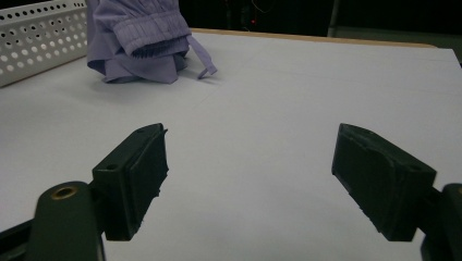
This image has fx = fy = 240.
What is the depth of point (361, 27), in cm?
139.9
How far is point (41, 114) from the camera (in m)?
0.285
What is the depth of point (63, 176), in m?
0.201
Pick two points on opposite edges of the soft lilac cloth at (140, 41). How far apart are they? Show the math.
Physical span ≈ 14.9 cm
Opposite edges: (88, 41), (196, 41)
Span in pixels = 196 - 88 = 108 px
